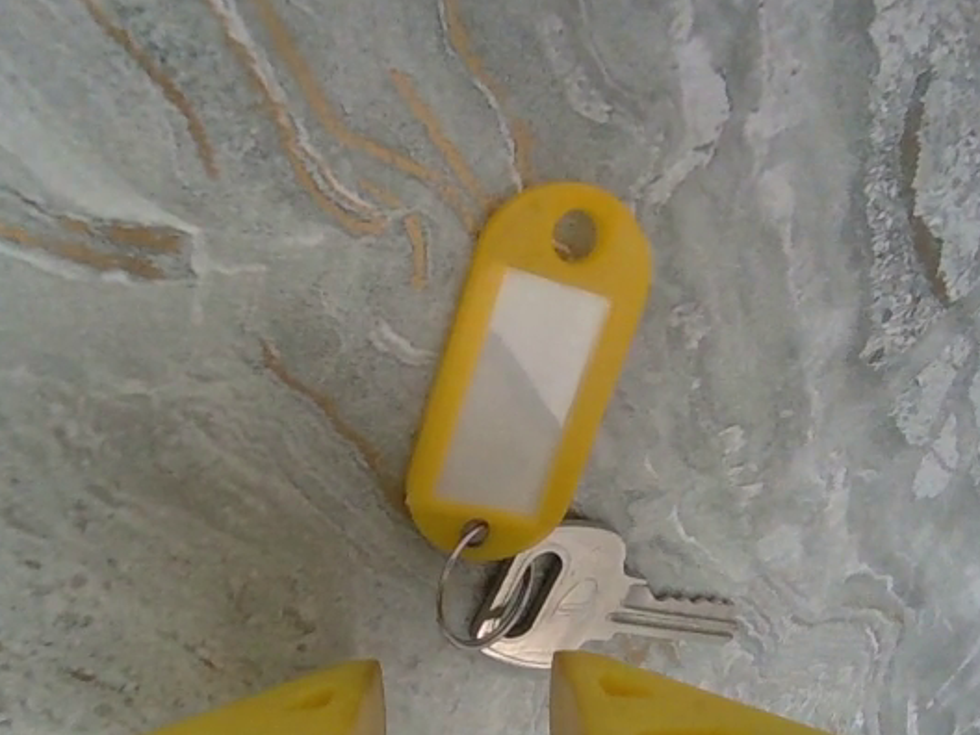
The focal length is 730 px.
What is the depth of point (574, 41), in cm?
8.1
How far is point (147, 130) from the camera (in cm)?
6.7
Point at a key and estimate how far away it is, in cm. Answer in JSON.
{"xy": [589, 600], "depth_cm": 11.0}
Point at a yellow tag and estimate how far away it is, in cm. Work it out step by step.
Location: (555, 294)
Edge pixels: (478, 521), (590, 186)
Apparent span = √((590 − 478)² + (521 − 186)²) = 353 px
Real span ≈ 4.3 cm
Depth = focal length × real span ÷ apparent span = 730 × 4.3 ÷ 353 = 8.9 cm
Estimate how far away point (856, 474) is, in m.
0.128
